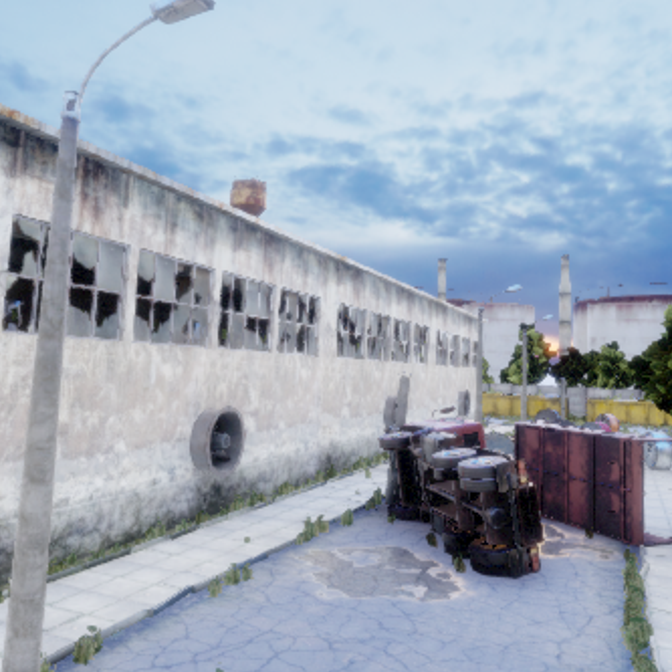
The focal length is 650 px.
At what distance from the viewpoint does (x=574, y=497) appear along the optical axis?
21.8 meters

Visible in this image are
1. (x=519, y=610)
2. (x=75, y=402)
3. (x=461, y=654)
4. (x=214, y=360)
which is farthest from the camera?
(x=214, y=360)

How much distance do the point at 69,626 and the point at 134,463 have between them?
19.6ft

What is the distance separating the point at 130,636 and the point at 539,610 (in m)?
8.31

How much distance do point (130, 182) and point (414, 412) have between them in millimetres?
28491

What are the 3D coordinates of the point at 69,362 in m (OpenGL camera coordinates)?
(-6.44, -0.59, -15.66)

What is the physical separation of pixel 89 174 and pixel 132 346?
184 inches

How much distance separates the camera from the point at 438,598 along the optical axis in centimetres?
1459

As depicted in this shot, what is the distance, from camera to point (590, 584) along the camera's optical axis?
16021 millimetres

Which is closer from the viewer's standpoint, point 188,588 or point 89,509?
point 188,588

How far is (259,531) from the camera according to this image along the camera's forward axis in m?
19.6

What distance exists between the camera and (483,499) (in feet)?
55.0

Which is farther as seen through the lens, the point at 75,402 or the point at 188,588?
the point at 75,402

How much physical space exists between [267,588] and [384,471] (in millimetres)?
17825

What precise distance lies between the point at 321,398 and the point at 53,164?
1672 centimetres

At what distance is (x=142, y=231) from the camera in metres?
17.8

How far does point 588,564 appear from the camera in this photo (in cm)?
1770

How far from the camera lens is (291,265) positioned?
26.1m

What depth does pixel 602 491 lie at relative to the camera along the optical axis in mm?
20808

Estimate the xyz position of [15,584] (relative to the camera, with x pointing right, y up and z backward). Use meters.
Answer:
(-4.50, -3.45, -9.30)

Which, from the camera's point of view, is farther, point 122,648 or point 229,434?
point 229,434

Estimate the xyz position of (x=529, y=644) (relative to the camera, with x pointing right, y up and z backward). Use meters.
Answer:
(3.57, -5.66, -12.34)

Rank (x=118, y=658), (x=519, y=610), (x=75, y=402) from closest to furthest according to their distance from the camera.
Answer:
(x=118, y=658), (x=519, y=610), (x=75, y=402)
